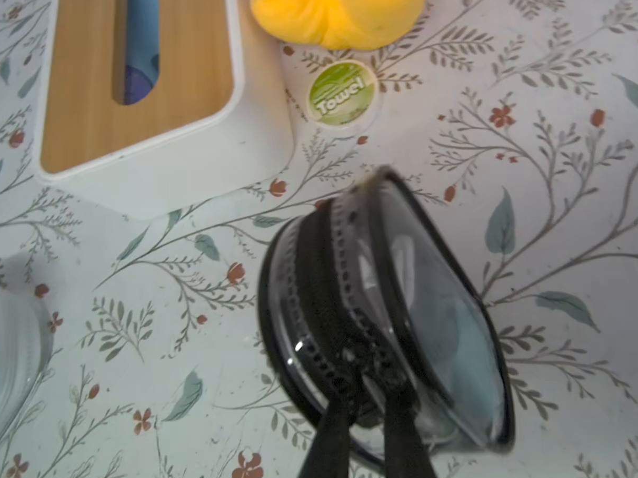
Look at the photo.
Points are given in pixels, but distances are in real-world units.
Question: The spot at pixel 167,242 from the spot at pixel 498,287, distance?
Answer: About 7.9 inches

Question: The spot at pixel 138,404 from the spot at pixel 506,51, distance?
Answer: About 11.3 inches

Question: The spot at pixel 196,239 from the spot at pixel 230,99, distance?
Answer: About 3.7 inches

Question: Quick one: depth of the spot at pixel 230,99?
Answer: About 6.8 inches

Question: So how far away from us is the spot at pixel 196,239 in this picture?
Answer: About 9.3 inches

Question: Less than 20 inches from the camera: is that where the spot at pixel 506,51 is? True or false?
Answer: True

